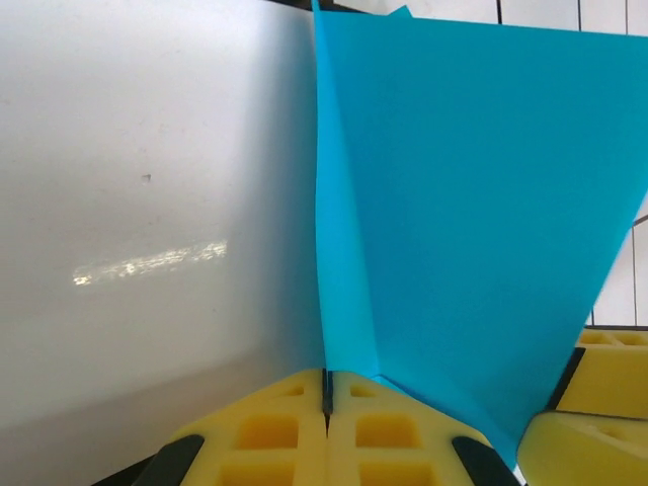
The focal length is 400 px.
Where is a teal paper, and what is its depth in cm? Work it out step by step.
Position in the image: (482, 149)
Endpoints: (317, 236), (624, 236)
Apparent size = 624 - 317 = 307 px
Real size ≈ 7.1 cm
Distance from the camera = focal length · real size / apparent size = 400 · 7.1 / 307 = 9.3 cm
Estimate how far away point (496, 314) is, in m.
0.103
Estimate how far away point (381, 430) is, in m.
0.072
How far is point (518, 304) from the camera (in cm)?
10.1
